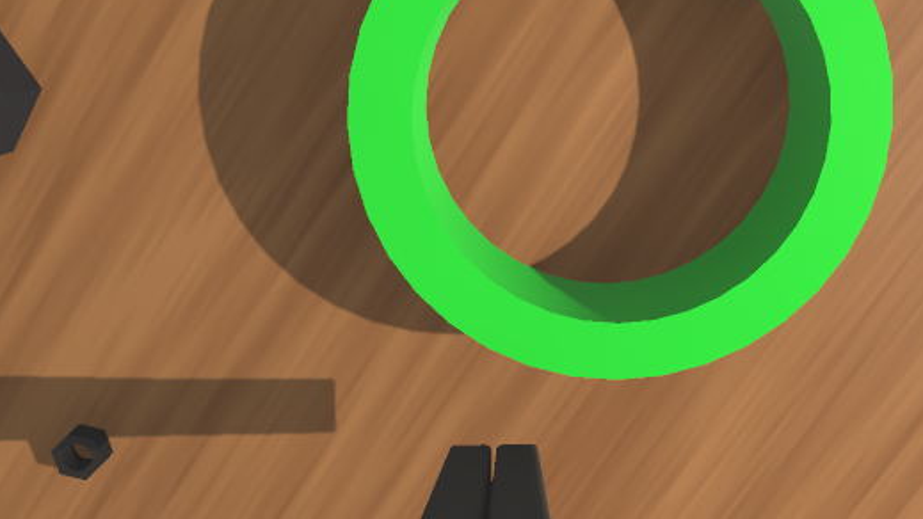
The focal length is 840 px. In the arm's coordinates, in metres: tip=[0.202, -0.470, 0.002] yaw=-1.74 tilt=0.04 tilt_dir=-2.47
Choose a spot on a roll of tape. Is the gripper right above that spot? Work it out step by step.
Roll of tape: at (802, 180)
Spot straight below the gripper: (498, 400)
Error right in the picture: about 0.061 m
Error up in the picture: about 0.052 m
Picture right, in the arm's axes = (cos(yaw), sin(yaw)) = (cos(-1.74), sin(-1.74)) = (-0.168, -0.986)
Picture up, in the arm's axes = (-sin(yaw), cos(yaw)) = (0.986, -0.168)
Move = error right * picture right + error up * picture up = 0.061 * (-0.168, -0.986) + 0.052 * (0.986, -0.168) = (0.041, -0.069) m
New position = tip + move = (0.202, -0.470) + (0.041, -0.069) = (0.243, -0.539) m
Length of the move = sqrt(0.041^2 + (-0.069)^2) = 0.080 m
Lined up (within 0.02 m)? 0.080 >= 0.02, so no
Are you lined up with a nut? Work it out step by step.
Nut: at (77, 463)
Spot straight below the gripper: (498, 400)
Error right in the picture: about -0.092 m
Error up in the picture: about -0.011 m
Picture right, in the arm's axes = (cos(yaw), sin(yaw)) = (cos(-1.74), sin(-1.74)) = (-0.168, -0.986)
Picture up, in the arm's axes = (-sin(yaw), cos(yaw)) = (0.986, -0.168)
Move = error right * picture right + error up * picture up = -0.092 * (-0.168, -0.986) + (-0.011) * (0.986, -0.168) = (0.005, 0.093) m
New position = tip + move = (0.202, -0.470) + (0.005, 0.093) = (0.207, -0.377) m
Length of the move = sqrt(0.005^2 + 0.093^2) = 0.093 m
Lined up (within 0.02 m)? 0.093 >= 0.02, so no
